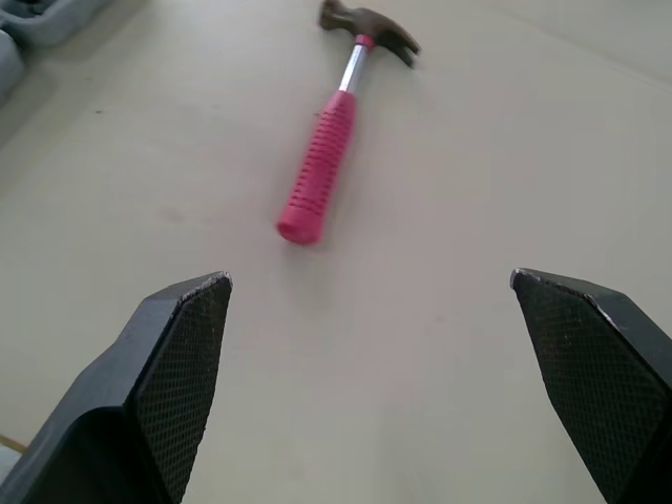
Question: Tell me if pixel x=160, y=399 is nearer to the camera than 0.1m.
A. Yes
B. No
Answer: A

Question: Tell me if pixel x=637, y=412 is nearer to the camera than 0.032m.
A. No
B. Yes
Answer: A

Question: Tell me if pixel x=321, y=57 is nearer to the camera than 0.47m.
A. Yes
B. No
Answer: A

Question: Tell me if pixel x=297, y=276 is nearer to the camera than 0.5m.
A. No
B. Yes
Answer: B

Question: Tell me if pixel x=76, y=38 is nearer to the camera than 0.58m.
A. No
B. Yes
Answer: B

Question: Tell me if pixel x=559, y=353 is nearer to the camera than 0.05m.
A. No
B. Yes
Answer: A

